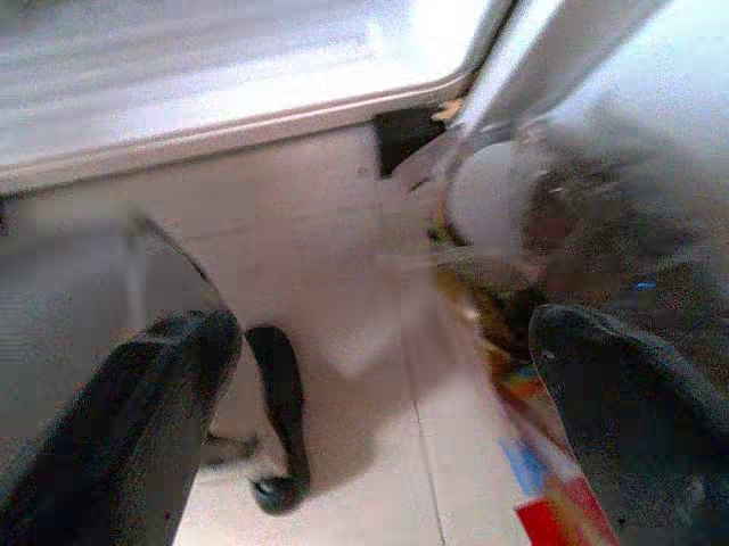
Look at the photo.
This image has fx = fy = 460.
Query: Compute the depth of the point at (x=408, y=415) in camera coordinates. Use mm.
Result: 542mm
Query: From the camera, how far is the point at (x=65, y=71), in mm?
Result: 431mm
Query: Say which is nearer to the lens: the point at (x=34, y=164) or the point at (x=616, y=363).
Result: the point at (x=616, y=363)
